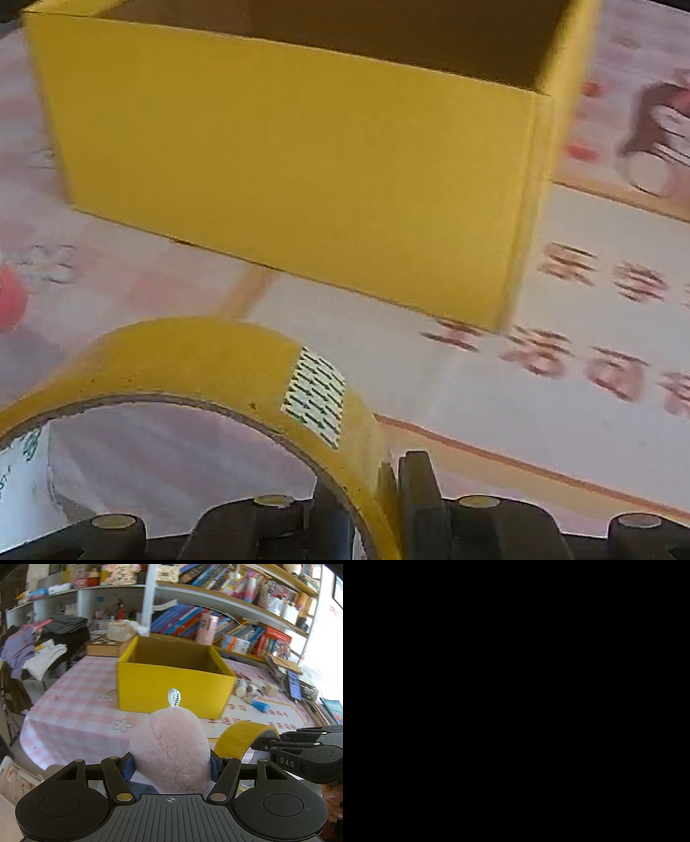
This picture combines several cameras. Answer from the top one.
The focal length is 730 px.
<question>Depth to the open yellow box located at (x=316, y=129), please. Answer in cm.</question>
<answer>28.3</answer>
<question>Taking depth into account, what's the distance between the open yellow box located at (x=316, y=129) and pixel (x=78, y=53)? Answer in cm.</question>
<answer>12.0</answer>
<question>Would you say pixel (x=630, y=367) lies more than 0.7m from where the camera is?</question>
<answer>no</answer>
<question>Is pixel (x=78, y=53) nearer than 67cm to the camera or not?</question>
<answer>yes</answer>
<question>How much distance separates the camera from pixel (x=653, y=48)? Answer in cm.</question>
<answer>55.2</answer>
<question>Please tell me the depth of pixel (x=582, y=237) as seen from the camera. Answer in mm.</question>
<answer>367</answer>
